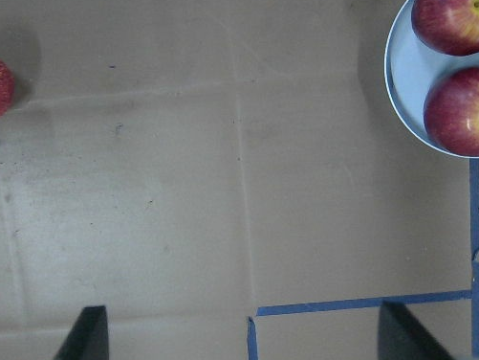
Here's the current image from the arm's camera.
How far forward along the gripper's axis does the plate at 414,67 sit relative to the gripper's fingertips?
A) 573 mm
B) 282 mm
B

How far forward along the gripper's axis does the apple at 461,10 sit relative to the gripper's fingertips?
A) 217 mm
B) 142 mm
A

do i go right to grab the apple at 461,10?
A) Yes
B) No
A

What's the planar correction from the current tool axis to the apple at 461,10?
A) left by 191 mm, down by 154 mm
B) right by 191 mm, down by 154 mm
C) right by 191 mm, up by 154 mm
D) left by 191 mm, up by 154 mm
C

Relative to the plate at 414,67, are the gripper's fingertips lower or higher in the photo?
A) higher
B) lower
B

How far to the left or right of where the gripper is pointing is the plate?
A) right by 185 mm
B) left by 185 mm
A

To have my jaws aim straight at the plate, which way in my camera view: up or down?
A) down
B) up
B

